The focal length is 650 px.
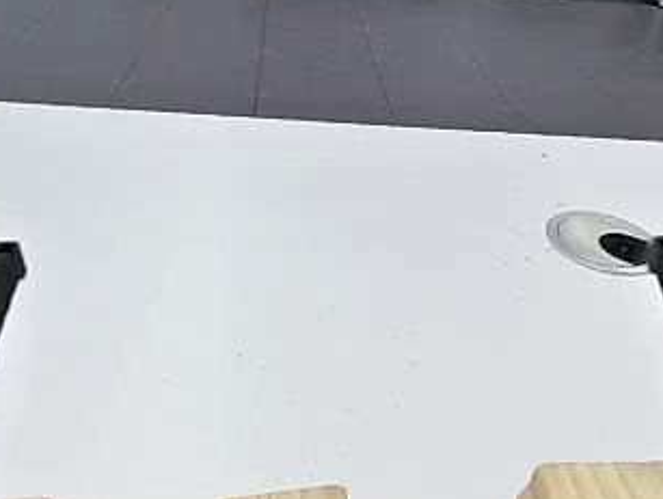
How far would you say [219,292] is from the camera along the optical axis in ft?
0.995

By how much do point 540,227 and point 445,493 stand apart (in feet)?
0.662

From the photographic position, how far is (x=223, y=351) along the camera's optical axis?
0.271m

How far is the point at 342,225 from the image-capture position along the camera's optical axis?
35.8 centimetres

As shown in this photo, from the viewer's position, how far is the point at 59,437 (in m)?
0.230

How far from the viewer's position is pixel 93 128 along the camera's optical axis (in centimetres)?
43.5

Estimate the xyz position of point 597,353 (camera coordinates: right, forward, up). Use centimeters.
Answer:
(11.9, 28.6, -4.6)

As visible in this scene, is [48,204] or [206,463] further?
[48,204]

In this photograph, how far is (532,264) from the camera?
13.44 inches

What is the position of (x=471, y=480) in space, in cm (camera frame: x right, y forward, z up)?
(4.8, 22.4, -8.0)

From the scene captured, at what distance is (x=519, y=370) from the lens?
27.3 cm

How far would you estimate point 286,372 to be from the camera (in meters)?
0.263

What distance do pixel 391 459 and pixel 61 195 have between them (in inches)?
9.35

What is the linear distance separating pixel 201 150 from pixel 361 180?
0.104 m

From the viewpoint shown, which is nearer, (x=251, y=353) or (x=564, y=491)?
(x=564, y=491)

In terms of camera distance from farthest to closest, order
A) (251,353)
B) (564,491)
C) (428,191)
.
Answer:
(428,191), (251,353), (564,491)

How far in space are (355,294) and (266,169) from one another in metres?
0.130

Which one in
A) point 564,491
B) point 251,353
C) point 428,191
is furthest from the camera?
point 428,191

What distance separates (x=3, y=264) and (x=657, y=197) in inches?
16.40

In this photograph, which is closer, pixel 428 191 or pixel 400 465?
pixel 400 465

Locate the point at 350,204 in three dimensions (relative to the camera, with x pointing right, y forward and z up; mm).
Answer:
(11, 379, 27)

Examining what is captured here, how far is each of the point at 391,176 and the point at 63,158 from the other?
0.644ft

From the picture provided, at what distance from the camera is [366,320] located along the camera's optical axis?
29.3 centimetres
